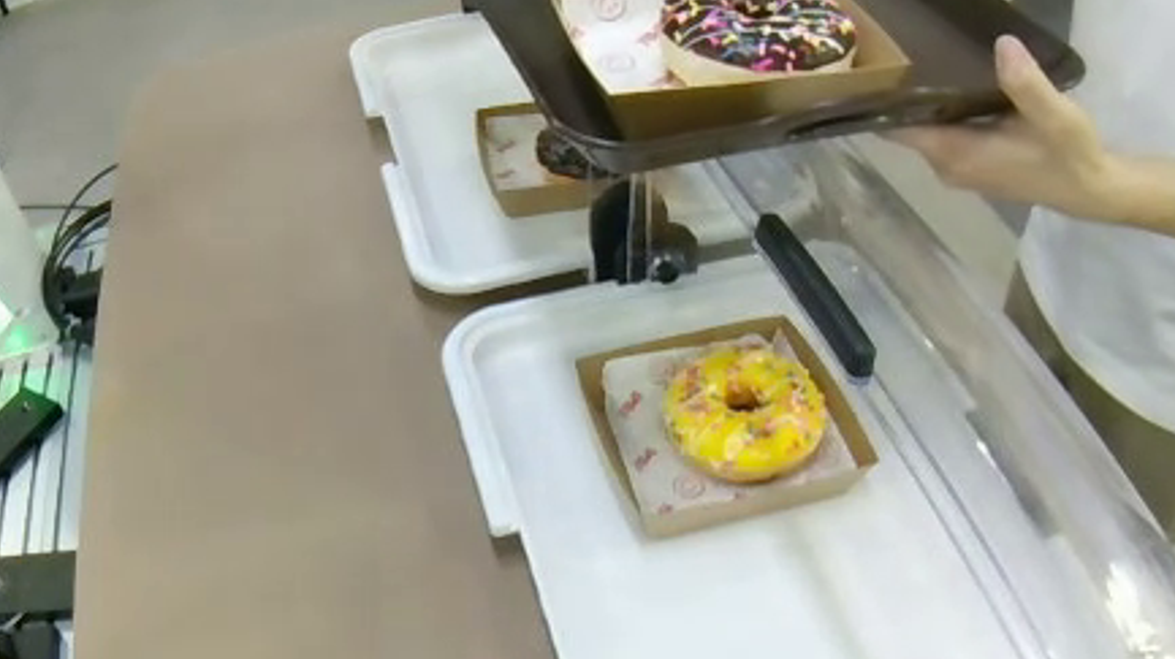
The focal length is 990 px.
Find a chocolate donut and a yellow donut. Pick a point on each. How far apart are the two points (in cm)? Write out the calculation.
Chocolate donut: at (747, 23), depth ≈ 44.7 cm
Yellow donut: at (747, 416), depth ≈ 55.1 cm
Offset in the image plane ≈ 19.5 cm
Depth offset = 55.1 − 44.7 = 10.4 cm
Total distance = √(offset in the image plane² + depth offset²) = √(19.5² + 10.4²) = 22.1 cm
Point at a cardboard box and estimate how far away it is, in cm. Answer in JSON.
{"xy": [782, 494], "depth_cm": 53.0}
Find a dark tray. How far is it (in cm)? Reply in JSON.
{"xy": [940, 14], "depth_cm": 49.6}
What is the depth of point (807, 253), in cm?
38.1
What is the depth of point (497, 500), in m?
0.548
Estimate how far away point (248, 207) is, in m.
0.816
